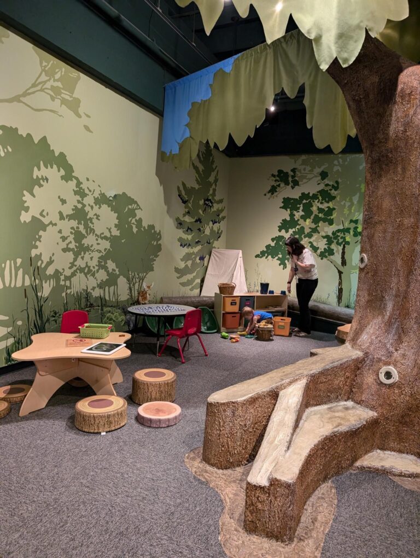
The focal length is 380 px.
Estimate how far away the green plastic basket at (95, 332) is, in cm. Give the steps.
Opposite edges: (79, 330), (110, 332)
True size ≈ 27.9 cm
Apparent size = √((110 - 79)² + (332 - 330)²) = 31 px
Depth = focal length × true size / apparent size = 380 × 27.9 / 31 = 342.0 cm
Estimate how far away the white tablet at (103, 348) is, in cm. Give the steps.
Opposite edges: (81, 352), (125, 345)
True size ≈ 35.8 cm
Apparent size = √((125 - 81)² + (352 - 345)²) = 45 px
Depth = focal length × true size / apparent size = 380 × 35.8 / 45 = 302.3 cm
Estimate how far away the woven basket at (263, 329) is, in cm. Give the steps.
Opposite edges: (266, 319), (266, 341)
True size ≈ 32.9 cm
Apparent size = 341 - 319 = 22 px
Depth = focal length × true size / apparent size = 380 × 32.9 / 22 = 568.3 cm
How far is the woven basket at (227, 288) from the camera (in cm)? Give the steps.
Opposite edges: (217, 286), (235, 286)
True size ≈ 29.8 cm
Apparent size = 235 - 217 = 18 px
Depth = focal length × true size / apparent size = 380 × 29.8 / 18 = 629.1 cm
